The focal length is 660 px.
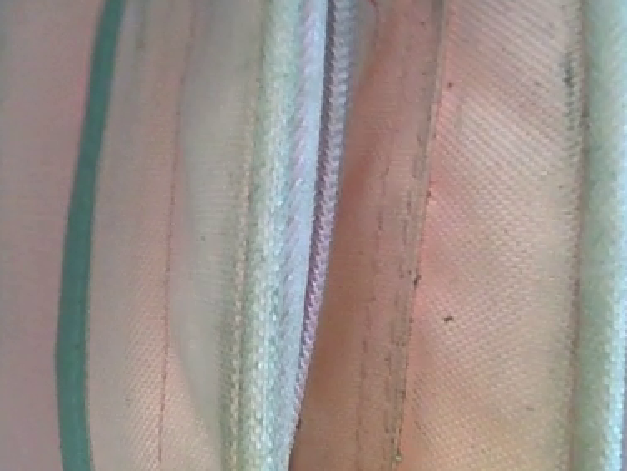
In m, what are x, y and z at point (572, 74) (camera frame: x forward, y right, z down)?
(0.087, 0.032, -0.020)

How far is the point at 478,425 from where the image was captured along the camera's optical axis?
88 millimetres

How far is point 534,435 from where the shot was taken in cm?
8.4

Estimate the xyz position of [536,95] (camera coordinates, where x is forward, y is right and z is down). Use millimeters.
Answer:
(88, 28, -18)

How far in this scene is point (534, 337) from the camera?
0.086m

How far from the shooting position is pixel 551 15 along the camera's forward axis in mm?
89

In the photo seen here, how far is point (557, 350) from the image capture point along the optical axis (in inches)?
3.33

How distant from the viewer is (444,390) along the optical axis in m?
0.090

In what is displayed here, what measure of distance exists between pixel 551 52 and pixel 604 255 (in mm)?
27

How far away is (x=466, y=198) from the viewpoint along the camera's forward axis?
0.091m

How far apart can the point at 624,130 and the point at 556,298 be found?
0.022 metres

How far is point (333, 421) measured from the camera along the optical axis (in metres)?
0.096

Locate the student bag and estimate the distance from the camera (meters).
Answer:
(466,222), 0.091 meters

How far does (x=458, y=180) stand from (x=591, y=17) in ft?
0.082
